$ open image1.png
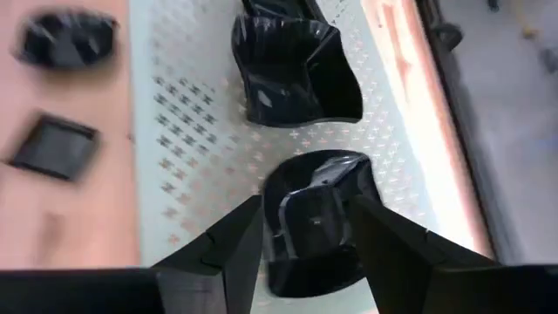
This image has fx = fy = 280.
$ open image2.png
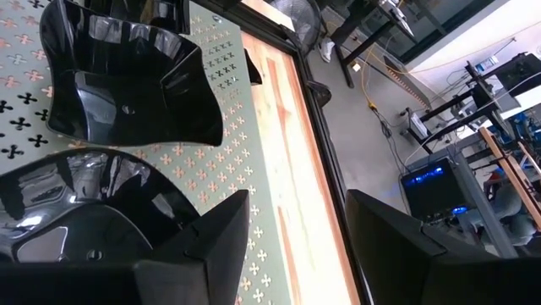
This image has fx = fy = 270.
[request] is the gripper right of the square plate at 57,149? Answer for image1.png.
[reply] yes
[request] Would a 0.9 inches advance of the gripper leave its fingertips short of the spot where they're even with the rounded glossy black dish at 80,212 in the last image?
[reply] no
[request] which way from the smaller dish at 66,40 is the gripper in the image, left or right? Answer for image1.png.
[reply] right
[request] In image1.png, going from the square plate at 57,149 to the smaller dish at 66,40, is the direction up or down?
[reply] up
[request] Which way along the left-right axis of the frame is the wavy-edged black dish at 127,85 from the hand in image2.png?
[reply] left
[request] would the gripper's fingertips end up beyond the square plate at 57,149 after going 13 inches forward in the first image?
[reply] yes
